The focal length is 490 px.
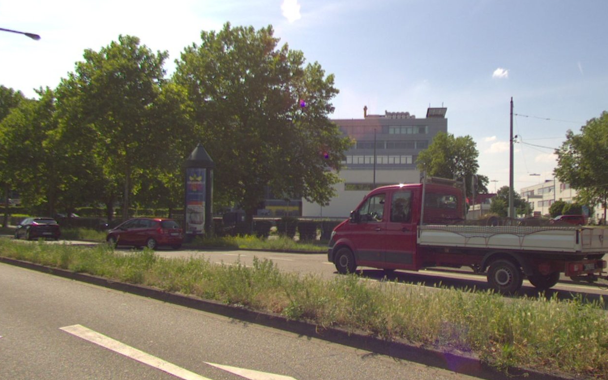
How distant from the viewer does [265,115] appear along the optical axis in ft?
110

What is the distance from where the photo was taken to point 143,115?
2995 centimetres

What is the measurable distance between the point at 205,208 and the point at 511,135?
23038mm

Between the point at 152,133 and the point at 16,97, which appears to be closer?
the point at 152,133

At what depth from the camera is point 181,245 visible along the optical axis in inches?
904

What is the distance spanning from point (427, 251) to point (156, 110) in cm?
2378

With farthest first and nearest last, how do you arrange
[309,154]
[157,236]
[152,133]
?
[309,154] > [152,133] > [157,236]

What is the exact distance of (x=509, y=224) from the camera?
930 cm

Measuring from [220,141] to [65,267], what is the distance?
2715cm

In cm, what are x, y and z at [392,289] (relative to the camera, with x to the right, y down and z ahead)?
(188, 203, 1007)

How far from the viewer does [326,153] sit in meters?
38.1

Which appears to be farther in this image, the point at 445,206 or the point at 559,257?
the point at 445,206

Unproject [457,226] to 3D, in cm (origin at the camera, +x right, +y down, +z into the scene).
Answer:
(335, 76, 1036)

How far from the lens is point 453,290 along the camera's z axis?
32.4 feet

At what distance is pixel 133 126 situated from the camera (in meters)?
31.2

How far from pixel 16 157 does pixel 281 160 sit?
67.3ft

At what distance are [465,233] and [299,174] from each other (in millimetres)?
25536

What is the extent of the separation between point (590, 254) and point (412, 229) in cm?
388

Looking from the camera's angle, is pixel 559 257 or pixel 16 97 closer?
pixel 559 257

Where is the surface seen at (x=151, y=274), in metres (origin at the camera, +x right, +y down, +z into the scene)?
(-2.96, 1.62, 9.84)

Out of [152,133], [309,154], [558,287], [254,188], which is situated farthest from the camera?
[309,154]

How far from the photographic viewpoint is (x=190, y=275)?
9.18 meters

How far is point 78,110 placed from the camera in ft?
104
